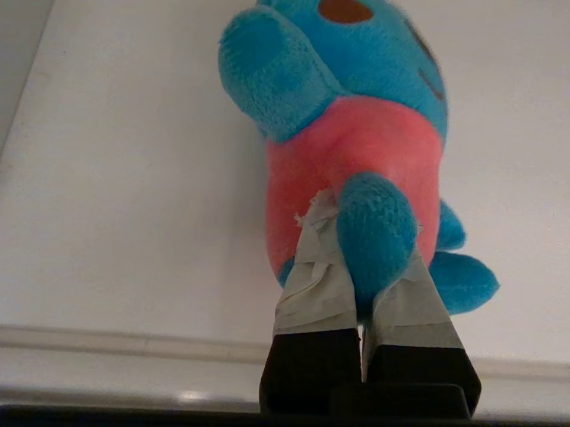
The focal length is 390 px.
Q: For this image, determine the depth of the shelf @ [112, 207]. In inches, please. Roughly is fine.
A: Maybe 8 in.
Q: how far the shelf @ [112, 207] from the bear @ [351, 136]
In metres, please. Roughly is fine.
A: They're about 0.14 m apart.
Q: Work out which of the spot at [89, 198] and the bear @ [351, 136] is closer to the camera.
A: The bear @ [351, 136] is closest.
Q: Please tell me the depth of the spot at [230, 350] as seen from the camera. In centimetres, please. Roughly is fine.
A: I'd estimate 20 cm.
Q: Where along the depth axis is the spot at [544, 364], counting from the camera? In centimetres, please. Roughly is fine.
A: 21 cm.
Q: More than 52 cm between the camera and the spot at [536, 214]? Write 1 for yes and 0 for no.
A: 0
